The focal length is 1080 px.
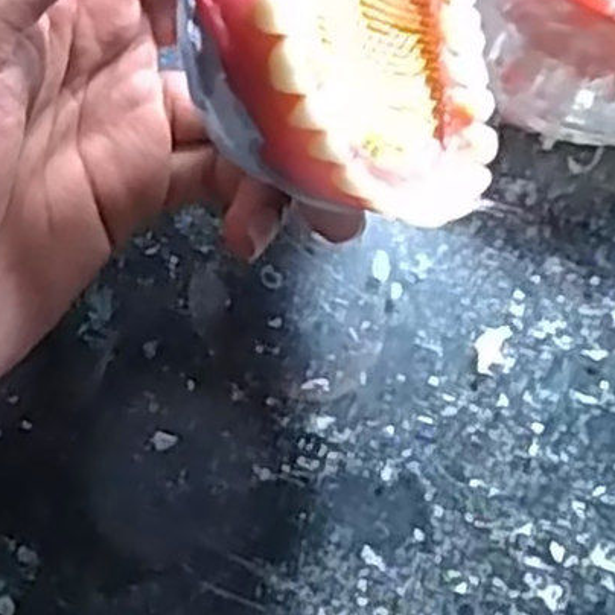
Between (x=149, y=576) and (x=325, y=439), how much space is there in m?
0.049

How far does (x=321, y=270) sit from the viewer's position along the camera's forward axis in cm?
26.6

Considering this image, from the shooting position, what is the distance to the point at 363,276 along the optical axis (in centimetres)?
26.7

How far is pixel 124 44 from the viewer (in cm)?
21.7

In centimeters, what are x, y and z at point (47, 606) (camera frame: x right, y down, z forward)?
(-5.7, 6.5, 24.0)

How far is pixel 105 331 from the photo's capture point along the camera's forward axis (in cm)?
25.6

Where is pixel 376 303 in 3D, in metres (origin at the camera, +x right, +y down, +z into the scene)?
(0.016, -0.001, 0.265)

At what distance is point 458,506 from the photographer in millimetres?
254

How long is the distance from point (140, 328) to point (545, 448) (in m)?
0.098

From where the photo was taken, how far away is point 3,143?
175 mm

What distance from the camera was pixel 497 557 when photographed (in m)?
0.251

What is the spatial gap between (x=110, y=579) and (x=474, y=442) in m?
0.088

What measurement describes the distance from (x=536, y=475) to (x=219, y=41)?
132mm

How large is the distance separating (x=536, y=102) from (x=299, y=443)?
0.326 ft

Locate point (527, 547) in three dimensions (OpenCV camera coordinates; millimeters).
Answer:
(48, 52, 253)

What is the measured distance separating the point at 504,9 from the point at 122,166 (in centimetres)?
9.6

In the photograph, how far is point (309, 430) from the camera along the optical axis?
25.5 cm

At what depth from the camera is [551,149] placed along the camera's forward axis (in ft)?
0.916
